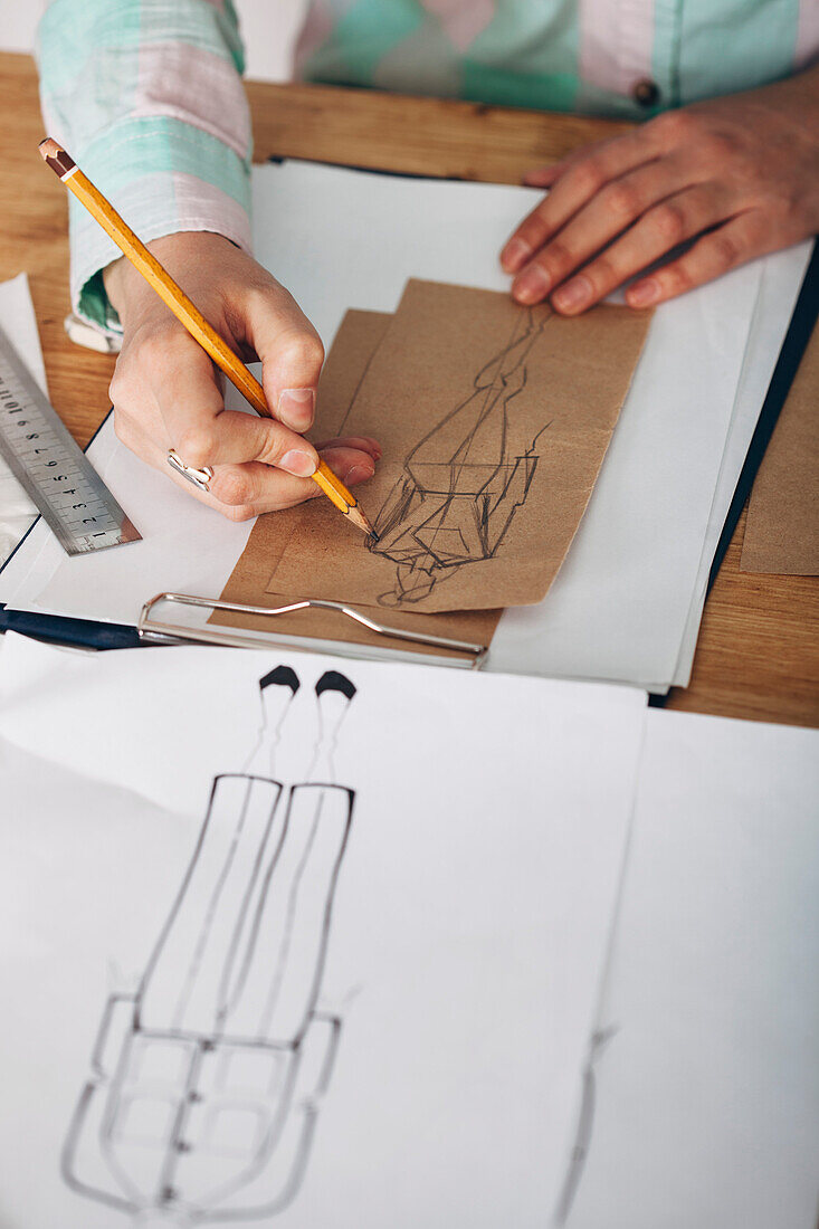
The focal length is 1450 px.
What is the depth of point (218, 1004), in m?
0.38
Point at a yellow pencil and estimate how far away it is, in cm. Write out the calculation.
Pixel: (183, 310)
Opposite edges: (44, 144), (371, 531)
Size in pixels = √((371 - 44)² + (531 - 144)²) = 507 px
Actual size ≈ 15.8 cm
Distance = focal length · actual size / size in pixels = 1450 · 15.8 / 507 = 45.2 cm
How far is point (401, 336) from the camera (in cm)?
55.1
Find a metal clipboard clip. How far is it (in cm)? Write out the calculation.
Pixel: (274, 638)
Opposite edges: (139, 616), (486, 650)
Size in pixels = √((486 - 139)² + (650 - 616)²) = 349 px
Actual size ≈ 10.8 cm
Distance = focal length · actual size / size in pixels = 1450 · 10.8 / 349 = 44.9 cm
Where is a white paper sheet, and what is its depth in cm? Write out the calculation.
Pixel: (745, 419)
Opposite edges: (675, 685), (790, 249)
Size in pixels = √((790 - 675)² + (685 - 249)²) = 451 px
Actual size ≈ 16.7 cm
Distance = focal length · actual size / size in pixels = 1450 · 16.7 / 451 = 53.7 cm
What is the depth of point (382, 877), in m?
0.40
